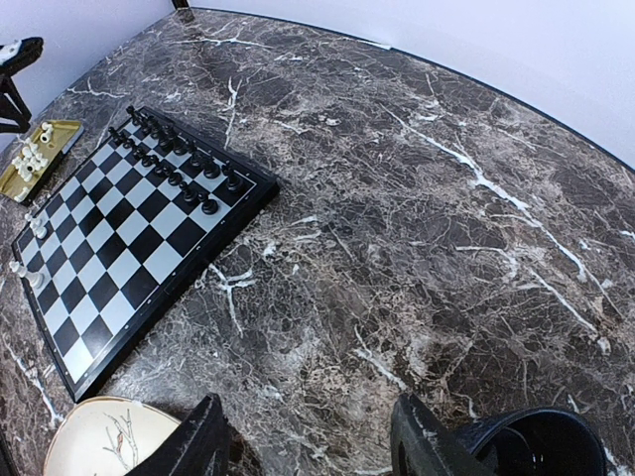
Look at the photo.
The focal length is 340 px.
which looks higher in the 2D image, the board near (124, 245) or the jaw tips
The board near (124, 245).
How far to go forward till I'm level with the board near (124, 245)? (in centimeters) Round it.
21 cm.
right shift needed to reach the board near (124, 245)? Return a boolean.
False
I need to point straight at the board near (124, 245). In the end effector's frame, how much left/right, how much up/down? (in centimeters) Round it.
Left: 19 cm, down: 5 cm.
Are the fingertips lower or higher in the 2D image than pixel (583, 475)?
Higher.
